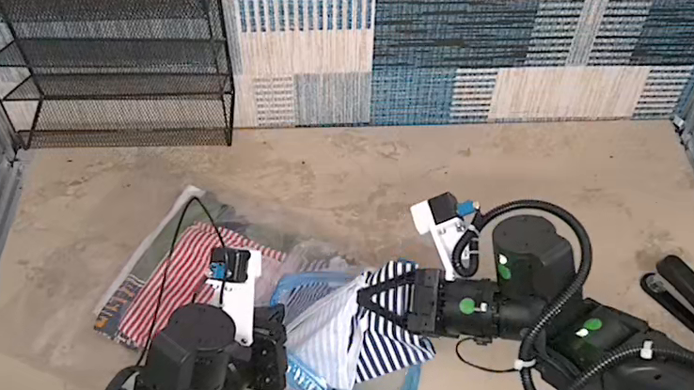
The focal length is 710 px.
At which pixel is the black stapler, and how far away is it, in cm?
(671, 284), 98.9 cm
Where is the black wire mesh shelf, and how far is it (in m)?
(72, 31), 1.102 m
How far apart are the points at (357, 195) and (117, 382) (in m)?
0.617
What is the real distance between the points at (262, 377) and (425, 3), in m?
0.648
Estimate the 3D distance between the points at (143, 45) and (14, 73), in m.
0.225
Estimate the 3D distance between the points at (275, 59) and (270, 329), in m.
0.592
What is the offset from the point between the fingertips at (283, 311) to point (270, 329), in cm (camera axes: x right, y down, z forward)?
-0.7, 0.2, -9.9
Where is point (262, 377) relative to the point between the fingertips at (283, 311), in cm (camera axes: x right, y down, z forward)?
-1.5, 5.1, -8.9
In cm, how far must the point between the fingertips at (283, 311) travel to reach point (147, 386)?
22.5
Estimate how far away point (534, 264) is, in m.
0.623
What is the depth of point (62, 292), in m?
1.043
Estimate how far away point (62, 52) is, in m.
1.122
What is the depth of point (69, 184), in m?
1.169
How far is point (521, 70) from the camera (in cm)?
119.2
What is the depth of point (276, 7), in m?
1.086
